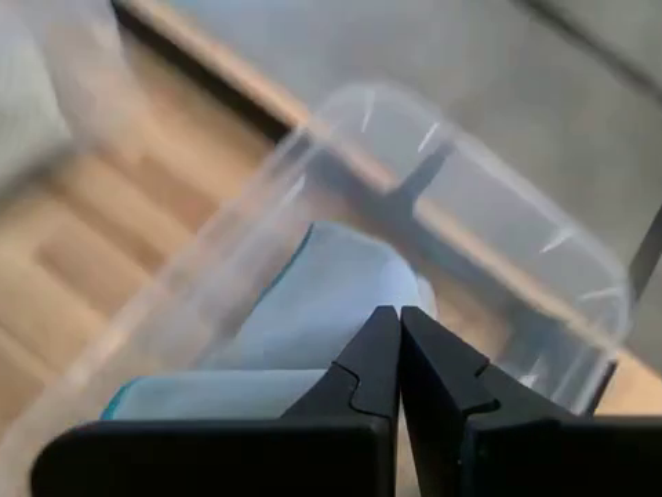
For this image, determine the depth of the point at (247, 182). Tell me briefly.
37.1 centimetres, roughly.
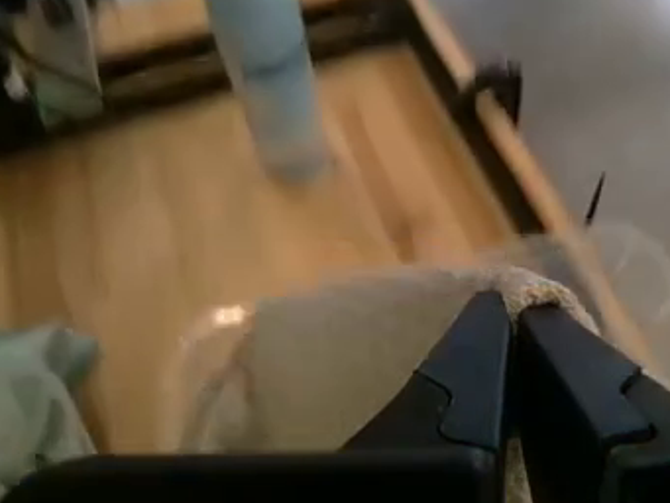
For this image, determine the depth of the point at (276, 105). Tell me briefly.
47.6 centimetres, roughly.
